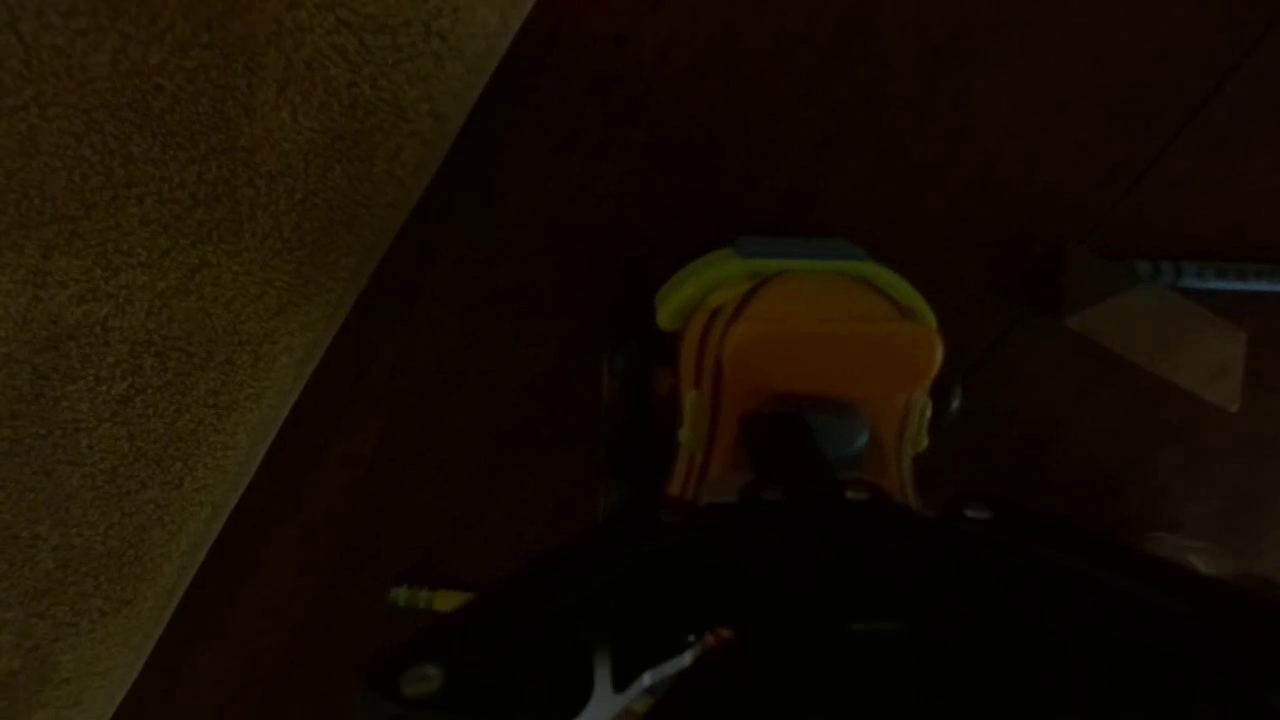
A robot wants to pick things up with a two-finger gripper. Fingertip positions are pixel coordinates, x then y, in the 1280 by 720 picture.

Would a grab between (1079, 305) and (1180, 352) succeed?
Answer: No

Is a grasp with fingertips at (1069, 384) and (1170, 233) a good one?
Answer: Yes

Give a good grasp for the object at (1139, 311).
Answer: [[1089, 383], [1185, 258]]

